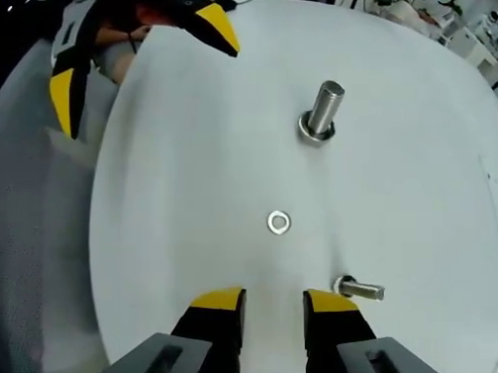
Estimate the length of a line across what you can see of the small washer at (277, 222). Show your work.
Physical size ~ 1.9 cm
Edges: (270, 230), (287, 213)
Size in pixels = sqrt((287 - 270)**2 + (230 - 213)**2) = 24 px
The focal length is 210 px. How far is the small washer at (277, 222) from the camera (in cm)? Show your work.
Depth = focal length * physical size / size in pixels = 210 * 1.9 / 24 = 16.6 cm
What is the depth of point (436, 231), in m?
0.176
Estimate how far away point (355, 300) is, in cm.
15.4
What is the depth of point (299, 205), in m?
0.176
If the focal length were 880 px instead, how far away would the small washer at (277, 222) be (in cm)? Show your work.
Depth = focal length * physical size / size in pixels = 880 * 1.9 / 24 = 69.7 cm
